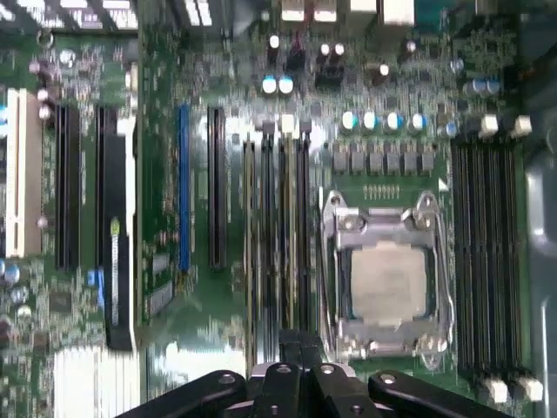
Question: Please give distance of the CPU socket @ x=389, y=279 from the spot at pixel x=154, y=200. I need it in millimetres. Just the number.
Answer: 132

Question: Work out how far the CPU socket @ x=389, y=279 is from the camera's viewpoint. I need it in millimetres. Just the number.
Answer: 194

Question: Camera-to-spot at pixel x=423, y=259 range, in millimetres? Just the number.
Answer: 196

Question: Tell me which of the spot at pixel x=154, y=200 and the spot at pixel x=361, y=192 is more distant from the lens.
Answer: spot at pixel x=361, y=192

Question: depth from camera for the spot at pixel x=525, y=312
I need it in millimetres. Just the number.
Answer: 204

